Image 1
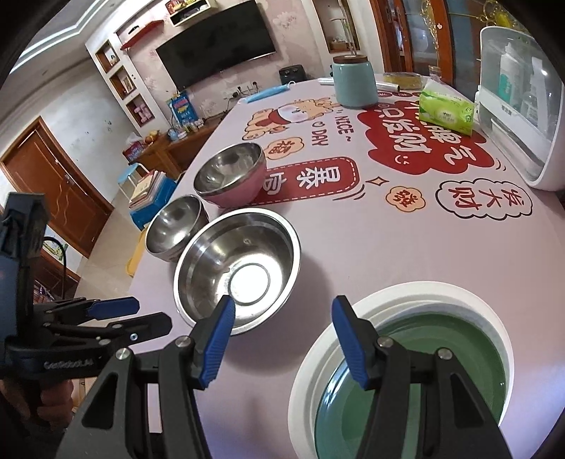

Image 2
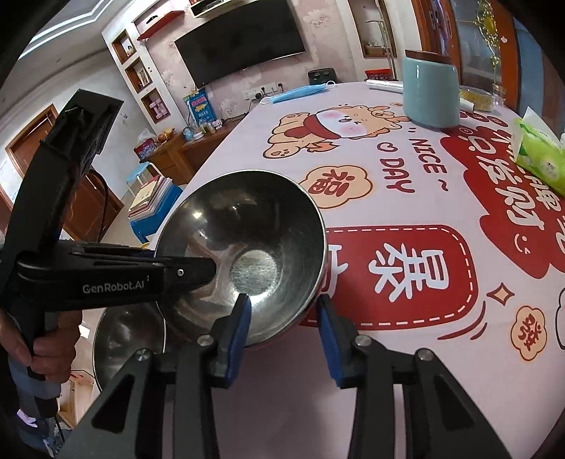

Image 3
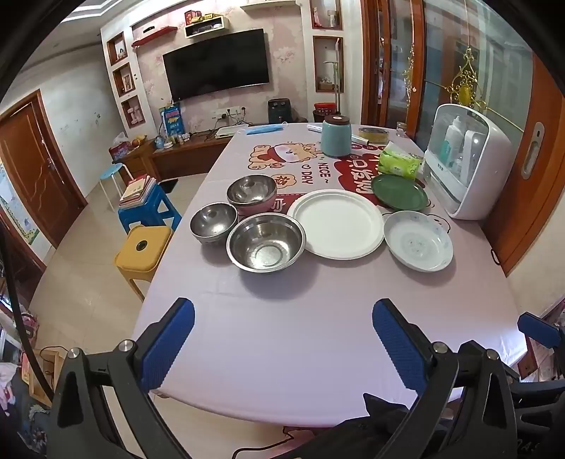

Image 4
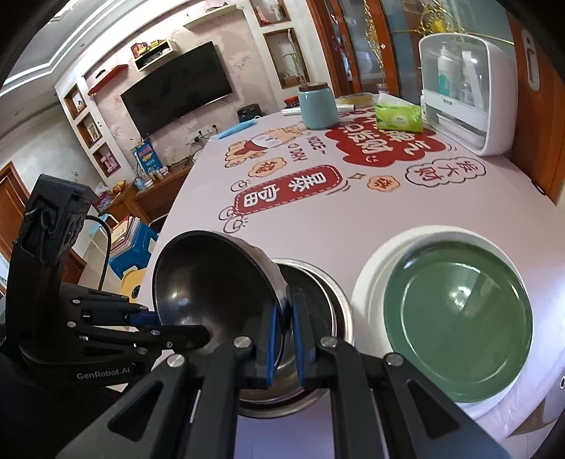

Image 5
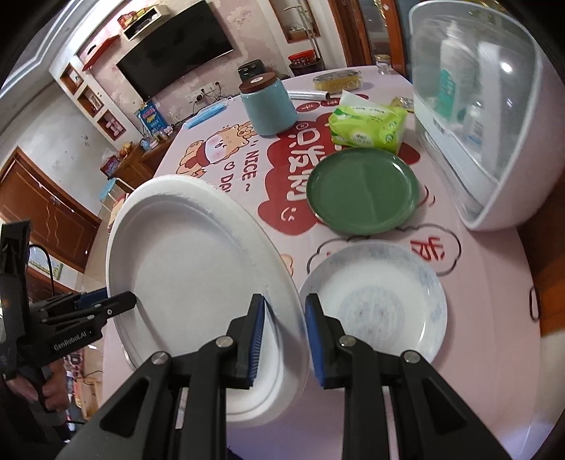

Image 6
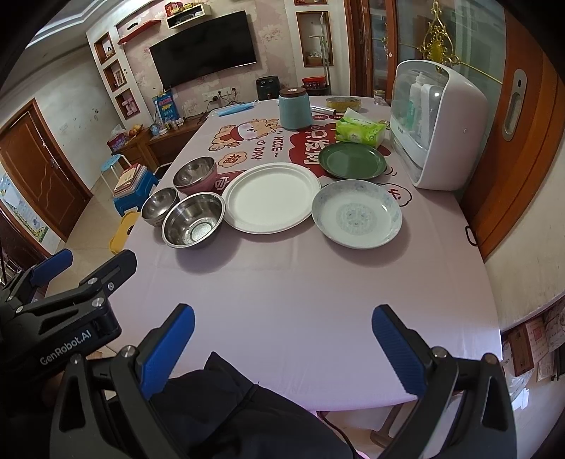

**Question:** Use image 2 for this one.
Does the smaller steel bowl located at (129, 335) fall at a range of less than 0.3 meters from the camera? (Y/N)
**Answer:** Y

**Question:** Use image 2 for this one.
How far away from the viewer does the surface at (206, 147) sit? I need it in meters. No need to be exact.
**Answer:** Depth: 1.84 meters.

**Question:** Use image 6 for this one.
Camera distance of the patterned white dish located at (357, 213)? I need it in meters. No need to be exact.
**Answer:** I'd say 0.41 meters.

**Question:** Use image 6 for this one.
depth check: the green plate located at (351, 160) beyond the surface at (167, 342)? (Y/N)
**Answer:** Y

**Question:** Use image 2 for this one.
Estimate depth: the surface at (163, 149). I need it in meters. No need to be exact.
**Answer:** Around 1.75 meters.

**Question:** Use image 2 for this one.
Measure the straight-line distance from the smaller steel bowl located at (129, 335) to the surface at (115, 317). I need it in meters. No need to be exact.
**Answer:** Best guess: 0.02 meters.

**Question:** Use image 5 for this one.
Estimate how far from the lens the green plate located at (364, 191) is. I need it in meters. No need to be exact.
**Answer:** The camera is 0.31 meters from the green plate located at (364, 191).

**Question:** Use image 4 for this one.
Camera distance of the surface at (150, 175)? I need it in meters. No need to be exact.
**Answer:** Roughly 1.93 meters from the viewpoint.

